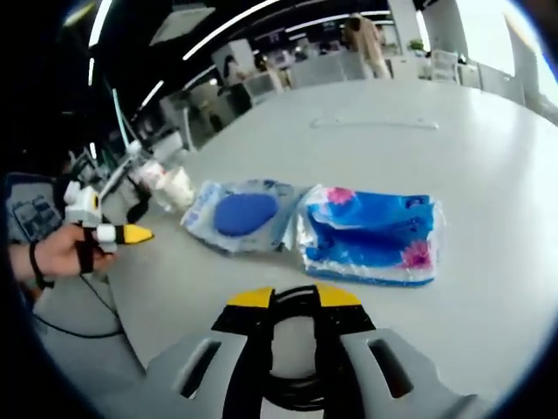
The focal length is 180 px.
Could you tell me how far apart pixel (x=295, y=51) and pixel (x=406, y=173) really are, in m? 3.55
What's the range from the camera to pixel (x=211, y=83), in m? 3.16
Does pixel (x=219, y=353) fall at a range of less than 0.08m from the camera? Yes.
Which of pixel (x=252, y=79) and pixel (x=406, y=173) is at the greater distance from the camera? pixel (x=252, y=79)
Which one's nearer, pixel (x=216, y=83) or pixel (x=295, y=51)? pixel (x=295, y=51)
